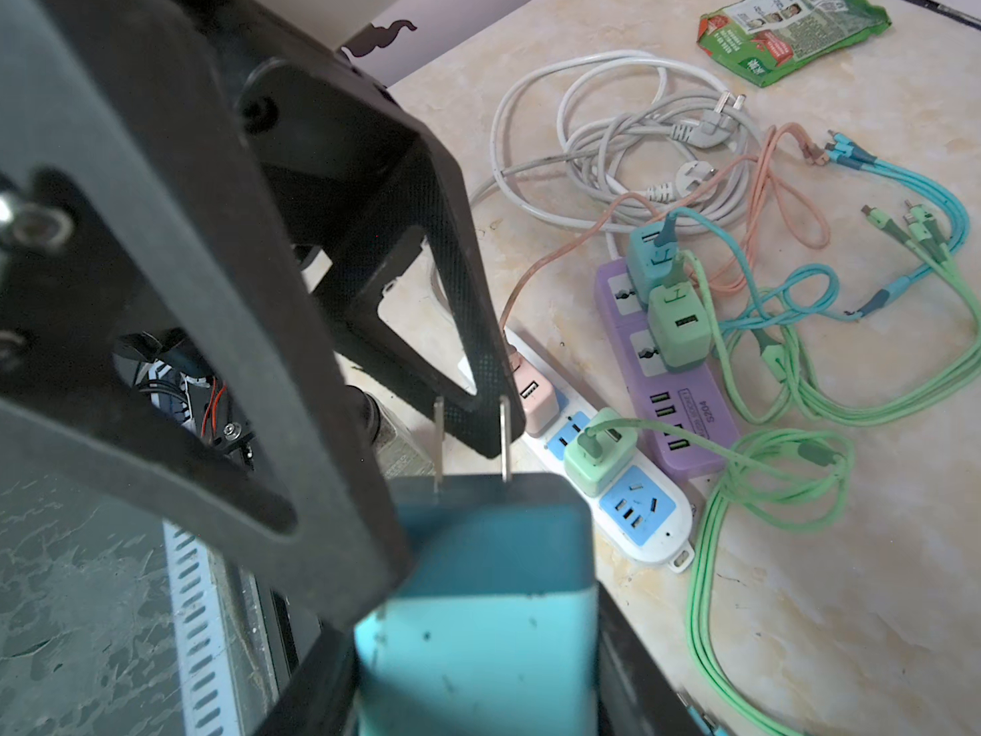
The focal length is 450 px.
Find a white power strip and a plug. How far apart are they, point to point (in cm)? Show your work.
White power strip: pixel (644, 515), depth ≈ 27.6 cm
Plug: pixel (604, 448), depth ≈ 25.5 cm
Difference across the image ≈ 5.3 cm
Depth difference = 27.6 - 25.5 = 2.1 cm
Total distance = √(difference across the image² + depth difference²) = √(5.3² + 2.1²) = 5.7 cm
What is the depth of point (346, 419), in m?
0.06
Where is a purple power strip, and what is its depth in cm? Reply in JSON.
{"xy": [679, 398], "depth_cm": 30.0}
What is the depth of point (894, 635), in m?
0.25
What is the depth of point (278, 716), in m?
0.06
